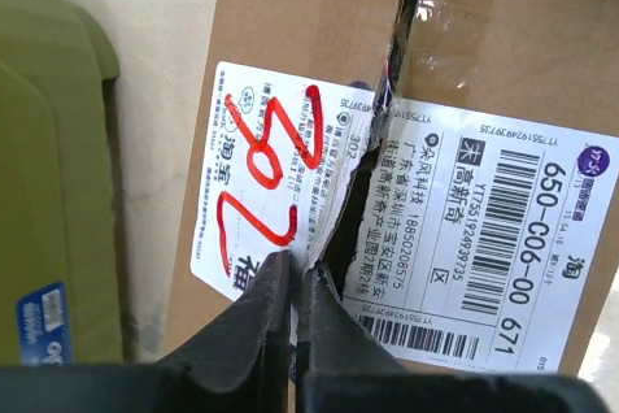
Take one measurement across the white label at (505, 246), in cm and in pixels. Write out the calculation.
Real span ≈ 6.6 cm
Opposite edges: (366, 211), (588, 268)
Apparent span = sqrt((588 - 366)^2 + (268 - 211)^2) = 229 px
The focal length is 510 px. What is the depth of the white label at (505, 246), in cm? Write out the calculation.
Depth = focal length * real span / apparent span = 510 * 6.6 / 229 = 14.7 cm
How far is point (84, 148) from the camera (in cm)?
26.1
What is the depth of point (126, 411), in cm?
3.2
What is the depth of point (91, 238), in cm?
26.7
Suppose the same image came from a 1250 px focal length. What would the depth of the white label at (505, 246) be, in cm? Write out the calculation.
Depth = focal length * real span / apparent span = 1250 * 6.6 / 229 = 36.0 cm
